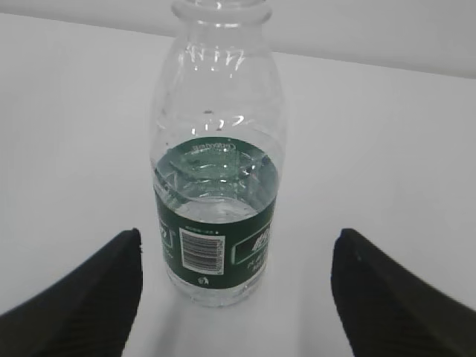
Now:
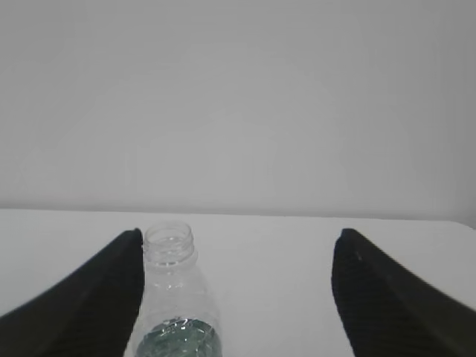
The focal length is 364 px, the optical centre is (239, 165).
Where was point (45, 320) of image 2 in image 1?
on the gripper
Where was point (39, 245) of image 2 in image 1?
[38, 58]
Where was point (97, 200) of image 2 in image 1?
[109, 16]
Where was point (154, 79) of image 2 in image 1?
out of view
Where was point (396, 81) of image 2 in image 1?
out of view
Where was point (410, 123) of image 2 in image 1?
out of view
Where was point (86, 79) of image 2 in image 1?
out of view
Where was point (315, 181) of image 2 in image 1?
[395, 21]
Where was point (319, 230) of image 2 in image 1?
[387, 87]
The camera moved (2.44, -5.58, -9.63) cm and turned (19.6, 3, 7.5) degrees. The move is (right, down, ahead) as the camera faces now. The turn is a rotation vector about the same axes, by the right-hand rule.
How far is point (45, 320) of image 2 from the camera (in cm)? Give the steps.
Same point in image 1: it moves with the camera, so can't triangulate
Estimated depth ≈ 7.0 cm
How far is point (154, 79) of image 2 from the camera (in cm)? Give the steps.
Same point in image 1: out of view, so can't triangulate
Estimated depth ≈ 50.2 cm
